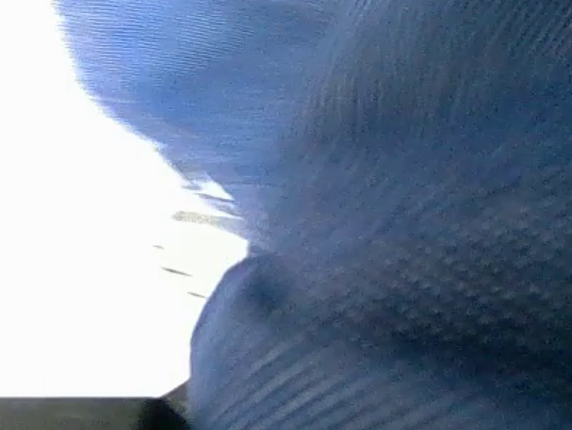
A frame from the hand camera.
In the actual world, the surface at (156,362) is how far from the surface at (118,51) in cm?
21.3 centimetres
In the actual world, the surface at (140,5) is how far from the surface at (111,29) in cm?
1.4 centimetres
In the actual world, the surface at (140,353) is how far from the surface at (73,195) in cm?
9.9 centimetres
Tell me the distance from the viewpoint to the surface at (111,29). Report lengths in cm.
15.3 centimetres
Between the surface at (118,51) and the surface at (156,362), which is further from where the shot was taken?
the surface at (156,362)
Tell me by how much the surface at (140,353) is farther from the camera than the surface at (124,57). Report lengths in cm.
15.9 centimetres
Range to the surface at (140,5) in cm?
14.3 centimetres
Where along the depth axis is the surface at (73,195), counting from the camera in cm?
26.5 centimetres
